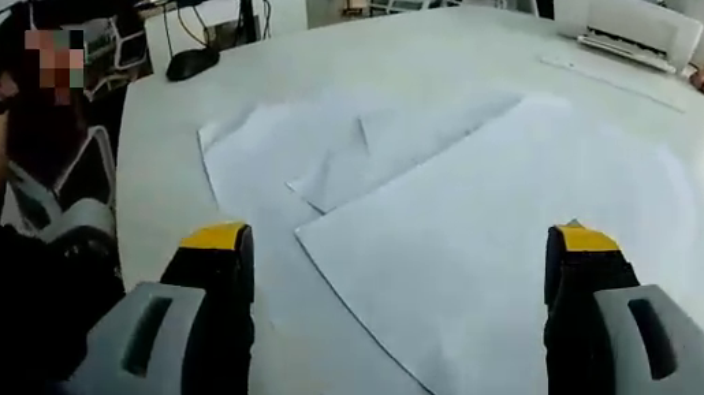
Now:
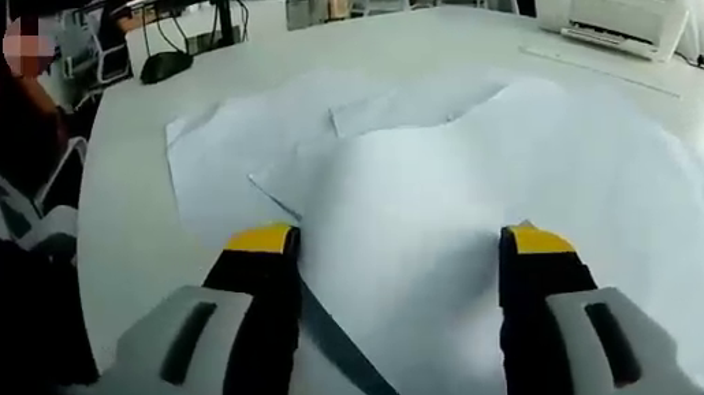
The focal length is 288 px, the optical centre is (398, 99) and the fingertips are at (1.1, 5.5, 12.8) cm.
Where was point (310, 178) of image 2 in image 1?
[344, 186]
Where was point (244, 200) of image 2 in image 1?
[284, 206]
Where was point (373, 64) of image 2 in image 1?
[397, 71]
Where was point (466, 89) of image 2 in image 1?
[485, 100]
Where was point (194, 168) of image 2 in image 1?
[232, 173]
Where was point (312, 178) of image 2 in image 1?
[345, 186]
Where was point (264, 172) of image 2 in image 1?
[301, 180]
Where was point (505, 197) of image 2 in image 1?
[515, 210]
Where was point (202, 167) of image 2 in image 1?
[240, 172]
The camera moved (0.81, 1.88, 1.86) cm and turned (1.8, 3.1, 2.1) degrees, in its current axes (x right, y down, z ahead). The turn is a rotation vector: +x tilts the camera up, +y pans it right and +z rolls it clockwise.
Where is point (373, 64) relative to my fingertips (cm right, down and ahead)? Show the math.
Same point in image 1: (397, 71)
Lens distortion: small
Corrected for the turn = (397, 71) rotated by (-1.8, -3.1, -2.1) degrees = (381, 80)
Shift in y = 80 − 64 = 16 px
Pixels from centre = 80 − 99 = -19 px
Depth = (focal length × move down − pixels from centre × move ahead) / shift = (288 × 1.88 − (-19) × 1.86) / 16 = (541.44 − (-35.34)) / 16 = 576.78 / 16 = 36.0 cm
Right of the camera = (x − centre x) × depth / focal length = (373 − 398) × 36.0 / 288 = -3.1 cm
Down from the camera = (y − centre y) × depth / focal length = (64 − 99) × 36.0 / 288 = -4.4 cm
From the fingertips = (right, down, depth) − fingertips = (-3.1, -4.4, 36.0) − (1.1, 5.5, 12.8) = (-4.2, -9.9, 23.2) cm
Between the fingers? no
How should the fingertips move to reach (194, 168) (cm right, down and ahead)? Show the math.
Same point in image 1: (232, 173)
Lens distortion: noticeable, but triangulation still works here
Corrected for the turn = (232, 173) rotated by (-1.8, -3.1, -2.1) degrees = (212, 192)
Shift in y = 192 − 168 = 24 px
Pixels from centre = 192 − 99 = 93 px
Depth = (focal length × move down − pixels from centre × move ahead) / shift = (288 × 1.88 − 93 × 1.86) / 24 = (541.44 − 172.98) / 24 = 368.46 / 24 = 15.4 cm
Right of the camera ≈ -13.7 cm
Down from the camera ≈ 4.7 cm
From the fingertips = (right, down, depth) − fingertips = (-13.7, 4.7, 15.4) − (1.1, 5.5, 12.8) = (-14.8, -0.8, 2.6) cm
Between the fingers? no
